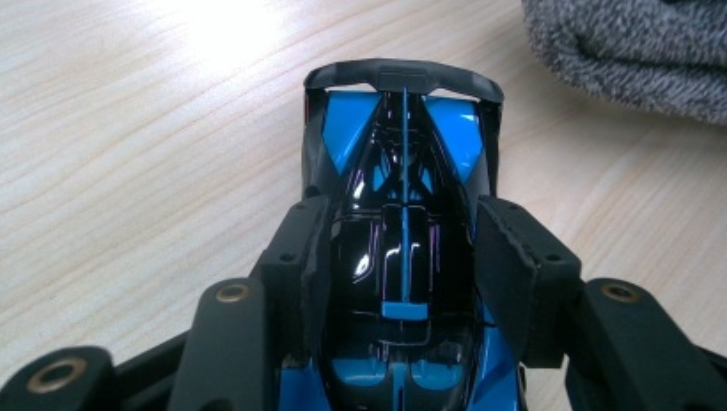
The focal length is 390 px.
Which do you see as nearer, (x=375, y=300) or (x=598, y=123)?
(x=375, y=300)

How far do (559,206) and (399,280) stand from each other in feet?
0.32

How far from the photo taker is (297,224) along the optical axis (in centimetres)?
8.4

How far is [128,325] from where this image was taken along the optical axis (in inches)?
4.88

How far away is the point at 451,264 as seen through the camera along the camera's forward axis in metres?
0.09

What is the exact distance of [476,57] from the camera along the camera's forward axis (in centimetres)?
18.9

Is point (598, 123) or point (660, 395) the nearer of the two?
point (660, 395)

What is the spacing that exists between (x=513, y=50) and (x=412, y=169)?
13.1cm

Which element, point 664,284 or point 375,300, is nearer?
point 375,300

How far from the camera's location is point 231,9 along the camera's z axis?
0.19 m

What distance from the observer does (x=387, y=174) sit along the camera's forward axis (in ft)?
0.33

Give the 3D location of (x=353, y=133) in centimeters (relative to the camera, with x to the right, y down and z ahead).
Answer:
(-0.3, -2.1, 11.5)

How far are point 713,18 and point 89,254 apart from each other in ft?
0.71

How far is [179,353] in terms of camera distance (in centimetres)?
6.5

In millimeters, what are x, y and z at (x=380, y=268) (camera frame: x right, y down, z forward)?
(4, 14, 88)

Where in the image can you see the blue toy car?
(403,211)

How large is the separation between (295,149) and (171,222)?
2.13 inches

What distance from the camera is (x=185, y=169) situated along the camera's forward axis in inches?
5.93
